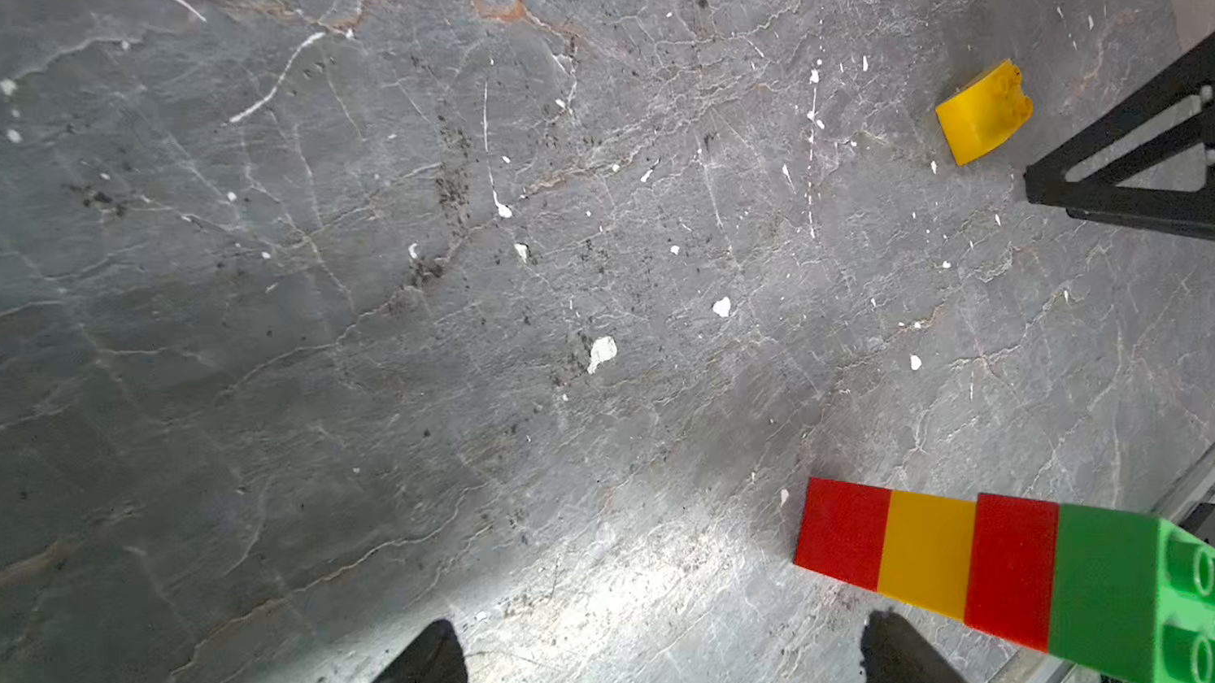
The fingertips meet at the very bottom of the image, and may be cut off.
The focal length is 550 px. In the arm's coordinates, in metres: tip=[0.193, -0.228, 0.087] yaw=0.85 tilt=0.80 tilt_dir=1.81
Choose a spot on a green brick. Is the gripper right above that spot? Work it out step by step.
Green brick: pixel (1164, 611)
Spot straight below the gripper: (536, 572)
Error right in the image ≈ 0.092 m
Error up in the image ≈ 0.003 m
Image right, in the arm's axes = (cos(yaw), sin(yaw)) = (cos(0.85), sin(0.85)) = (0.660, 0.751)
Image up, in the arm's axes = (-sin(yaw), cos(yaw)) = (-0.751, 0.660)
Move = error right * image right + error up * image up = 0.092 * (0.660, 0.751) + 0.003 * (-0.751, 0.660) = (0.058, 0.071) m
Goal = tip + move = (0.193, -0.228) + (0.058, 0.071) = (0.251, -0.157) m
Length of the move = sqrt(0.058^2 + 0.071^2) = 0.092 m
Lined up (within 0.02 m)? 0.092 >= 0.02, so no
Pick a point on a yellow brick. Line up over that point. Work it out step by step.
Yellow brick: pixel (925, 561)
Spot straight below the gripper: (536, 572)
Error right in the image ≈ 0.099 m
Error up in the image ≈ 0.002 m
Image right, in the arm's axes = (cos(yaw), sin(yaw)) = (cos(0.85), sin(0.85)) = (0.660, 0.751)
Image up, in the arm's axes = (-sin(yaw), cos(yaw)) = (-0.751, 0.660)
Move = error right * image right + error up * image up = 0.099 * (0.660, 0.751) + 0.002 * (-0.751, 0.660) = (0.064, 0.076) m
Goal = tip + move = (0.193, -0.228) + (0.064, 0.076) = (0.257, -0.152) m
Length of the move = sqrt(0.064^2 + 0.076^2) = 0.099 m
Lined up to begin with (within 0.02 m)? 0.099 >= 0.02, so no
